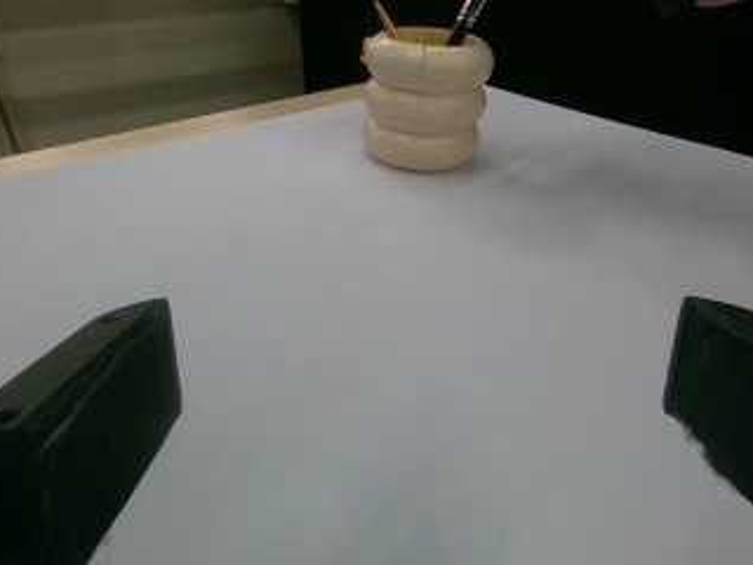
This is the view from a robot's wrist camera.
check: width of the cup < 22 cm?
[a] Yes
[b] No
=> a
